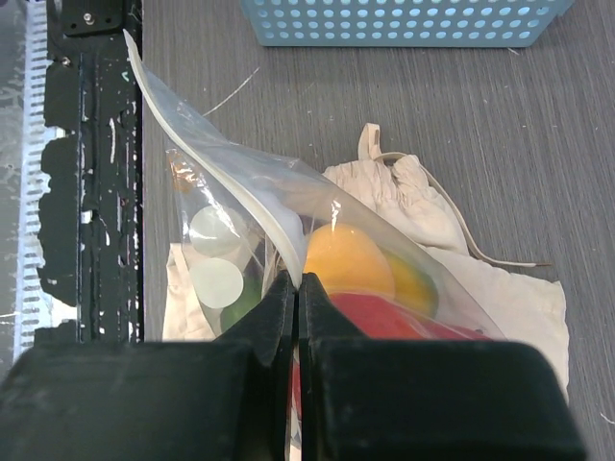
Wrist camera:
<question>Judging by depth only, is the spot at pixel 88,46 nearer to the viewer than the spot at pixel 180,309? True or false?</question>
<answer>false</answer>
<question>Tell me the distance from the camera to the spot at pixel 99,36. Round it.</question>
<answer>The range from the camera to the spot at pixel 99,36 is 41 cm.</answer>
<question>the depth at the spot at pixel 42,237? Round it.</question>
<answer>In this image, the depth of the spot at pixel 42,237 is roughly 38 cm.</answer>
